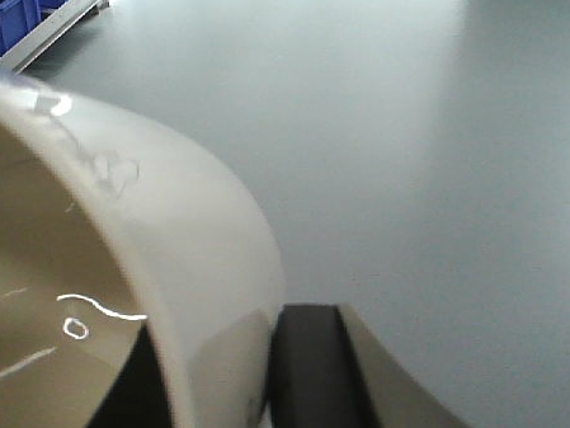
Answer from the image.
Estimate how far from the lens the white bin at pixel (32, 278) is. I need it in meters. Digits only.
0.168
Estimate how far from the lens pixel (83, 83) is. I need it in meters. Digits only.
2.191
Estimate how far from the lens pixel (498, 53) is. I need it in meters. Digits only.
2.103
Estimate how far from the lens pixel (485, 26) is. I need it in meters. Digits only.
2.257
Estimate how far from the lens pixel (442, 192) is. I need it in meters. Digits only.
1.631
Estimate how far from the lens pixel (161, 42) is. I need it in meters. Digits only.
2.380
